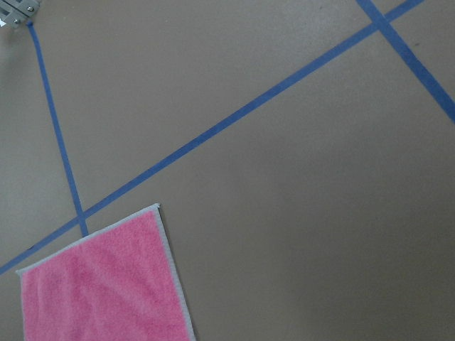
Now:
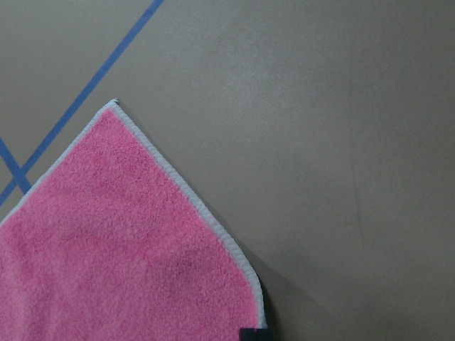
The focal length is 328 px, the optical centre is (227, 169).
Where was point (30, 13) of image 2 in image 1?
[113, 76]
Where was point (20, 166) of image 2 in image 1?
[83, 210]
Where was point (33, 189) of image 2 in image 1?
[89, 237]
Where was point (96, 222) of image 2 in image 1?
[123, 289]
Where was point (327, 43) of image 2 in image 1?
[302, 251]
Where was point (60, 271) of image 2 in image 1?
[96, 307]
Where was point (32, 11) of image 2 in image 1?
[115, 75]
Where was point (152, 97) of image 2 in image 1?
[181, 216]
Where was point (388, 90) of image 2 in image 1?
[322, 310]
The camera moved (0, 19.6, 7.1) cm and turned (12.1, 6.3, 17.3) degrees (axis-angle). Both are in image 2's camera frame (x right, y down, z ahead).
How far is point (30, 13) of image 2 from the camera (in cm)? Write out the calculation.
Match in image 1: (113, 76)
Lens distortion: small
Corrected for the turn = (113, 76) rotated by (-12.1, -6.3, -17.3) degrees = (62, 188)
Shift in y = 188 − 13 = 175 px
Pixels from centre = 188 − 169 = 19 px
Depth = (focal length × move down − pixels from centre × move ahead) / shift = (328 × 19.6 − 19 × 7.1) / 175 = (6428.8 − 134.9) / 175 = 6293.9 / 175 = 36.0 cm
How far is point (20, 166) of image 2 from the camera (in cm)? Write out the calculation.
Match in image 1: (83, 210)
Lens distortion: small
Corrected for the turn = (83, 210) rotated by (-12.1, -6.3, -17.3) degrees = (59, 340)
Shift in y = 340 − 166 = 174 px
Pixels from centre = 340 − 169 = 171 px
Depth = (focal length × move down − pixels from centre × move ahead) / shift = (328 × 19.6 − 171 × 7.1) / 174 = (6428.8 − 1214.1) / 174 = 5214.7 / 174 = 30.0 cm
